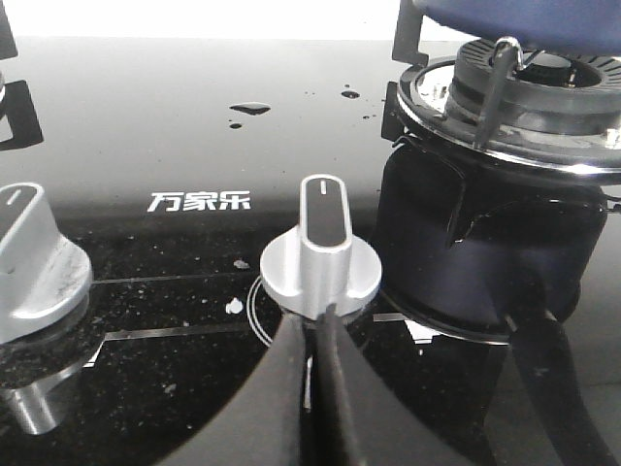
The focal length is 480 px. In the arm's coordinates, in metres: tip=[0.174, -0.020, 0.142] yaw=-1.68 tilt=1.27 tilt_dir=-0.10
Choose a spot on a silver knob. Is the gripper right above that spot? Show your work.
Silver knob: at (320, 256)
Going straight down, the gripper lands at: (308, 430)
Gap right in the image ≈ 0.004 m
Gap up in the image ≈ 0.031 m
Image right, in the arm's axes = (cos(yaw), sin(yaw)) = (cos(-1.68), sin(-1.68)) = (-0.109, -0.994)
Image up, in the arm's axes = (-sin(yaw), cos(yaw)) = (0.994, -0.109)
Move = gap right × image right + gap up × image up = 0.004 × (-0.109, -0.994) + 0.031 × (0.994, -0.109) = (0.030, -0.007) m
Target = tip + move = (0.174, -0.020) + (0.030, -0.007) = (0.204, -0.027) m
Distance to move = √(0.030² + (-0.007)²) = 0.031 m
Lined up (within 0.02 m)? 0.031 ≥ 0.02, so no
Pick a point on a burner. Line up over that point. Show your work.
Burner: at (529, 92)
Going straight down, the gripper lands at: (308, 430)
Gap right in the image ≈ 0.121 m
Gap up in the image ≈ 0.178 m
Image right, in the arm's axes = (cos(yaw), sin(yaw)) = (cos(-1.68), sin(-1.68)) = (-0.109, -0.994)
Image up, in the arm's axes = (-sin(yaw), cos(yaw)) = (0.994, -0.109)
Move = gap right × image right + gap up × image up = 0.121 × (-0.109, -0.994) + 0.178 × (0.994, -0.109) = (0.164, -0.140) m
Target = tip + move = (0.174, -0.020) + (0.164, -0.140) = (0.338, -0.160) m
Distance to move = √(0.164² + (-0.140)²) = 0.216 m
Already lined up (within 0.02 m)? 0.216 ≥ 0.02, so no
